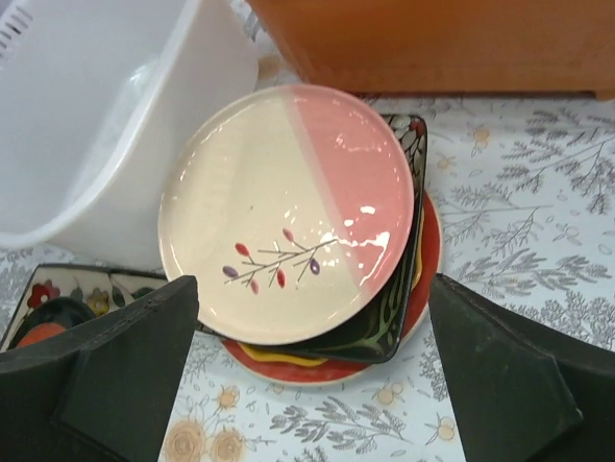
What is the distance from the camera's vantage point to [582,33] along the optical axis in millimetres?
268

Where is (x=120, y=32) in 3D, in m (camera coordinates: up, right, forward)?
(0.256, -0.242, 0.531)

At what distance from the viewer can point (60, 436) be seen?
2.80 inches

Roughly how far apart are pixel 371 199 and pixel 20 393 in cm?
25.8

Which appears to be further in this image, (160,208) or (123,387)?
(160,208)

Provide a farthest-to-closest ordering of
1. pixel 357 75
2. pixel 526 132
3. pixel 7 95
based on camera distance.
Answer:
pixel 7 95 > pixel 357 75 > pixel 526 132

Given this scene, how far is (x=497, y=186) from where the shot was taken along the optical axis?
33.5 centimetres

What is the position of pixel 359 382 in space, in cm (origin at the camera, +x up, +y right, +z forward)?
(-11.8, 4.0, 31.6)

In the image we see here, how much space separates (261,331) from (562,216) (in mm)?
244

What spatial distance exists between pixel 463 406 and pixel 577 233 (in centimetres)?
24.9

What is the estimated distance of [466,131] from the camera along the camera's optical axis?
36.4cm

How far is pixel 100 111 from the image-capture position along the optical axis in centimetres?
54.8

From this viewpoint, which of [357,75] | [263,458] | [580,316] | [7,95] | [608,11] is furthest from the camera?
[7,95]

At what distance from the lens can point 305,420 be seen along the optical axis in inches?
12.58

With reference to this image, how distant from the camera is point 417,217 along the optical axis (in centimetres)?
28.4

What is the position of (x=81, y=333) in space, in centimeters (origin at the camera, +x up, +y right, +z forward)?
(-2.3, -5.1, 9.3)

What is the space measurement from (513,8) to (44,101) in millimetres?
508

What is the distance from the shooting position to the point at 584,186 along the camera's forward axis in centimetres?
31.0

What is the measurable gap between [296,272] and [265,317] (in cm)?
4.0

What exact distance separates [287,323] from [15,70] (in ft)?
1.45

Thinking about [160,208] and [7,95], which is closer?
[160,208]

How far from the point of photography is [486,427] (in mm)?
98

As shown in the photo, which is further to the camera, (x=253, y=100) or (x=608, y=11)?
(x=253, y=100)
